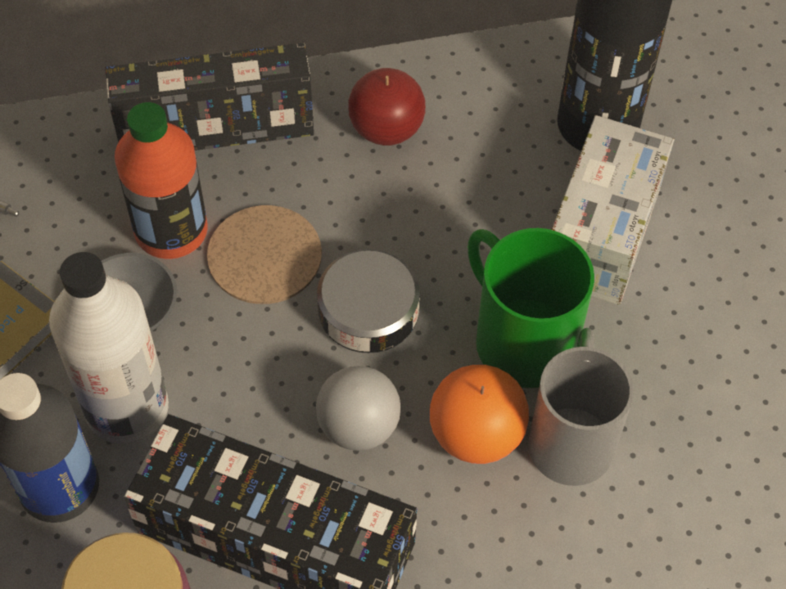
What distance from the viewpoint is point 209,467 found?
1.089m

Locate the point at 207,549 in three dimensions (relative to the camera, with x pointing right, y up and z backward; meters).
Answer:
(-0.139, -0.191, -1.103)

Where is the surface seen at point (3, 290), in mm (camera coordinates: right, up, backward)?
(-325, 4, -1228)

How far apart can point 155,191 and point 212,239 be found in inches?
4.14

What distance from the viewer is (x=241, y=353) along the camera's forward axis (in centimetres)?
122.1

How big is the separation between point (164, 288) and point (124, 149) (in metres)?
0.131

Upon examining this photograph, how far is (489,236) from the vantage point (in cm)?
116.9

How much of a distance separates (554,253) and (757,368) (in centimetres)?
20.2

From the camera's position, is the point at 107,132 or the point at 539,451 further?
the point at 107,132

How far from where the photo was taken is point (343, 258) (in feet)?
4.030

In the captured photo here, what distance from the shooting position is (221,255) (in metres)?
1.265

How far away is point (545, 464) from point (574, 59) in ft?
1.146

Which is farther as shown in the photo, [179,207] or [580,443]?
[179,207]

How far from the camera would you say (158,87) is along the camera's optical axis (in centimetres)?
125.5

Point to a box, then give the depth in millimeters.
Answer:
[267,514], 1070 millimeters

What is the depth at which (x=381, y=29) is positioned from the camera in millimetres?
1922

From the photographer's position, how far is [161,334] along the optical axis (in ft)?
4.033

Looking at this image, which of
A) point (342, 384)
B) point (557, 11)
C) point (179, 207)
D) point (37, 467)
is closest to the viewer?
point (37, 467)
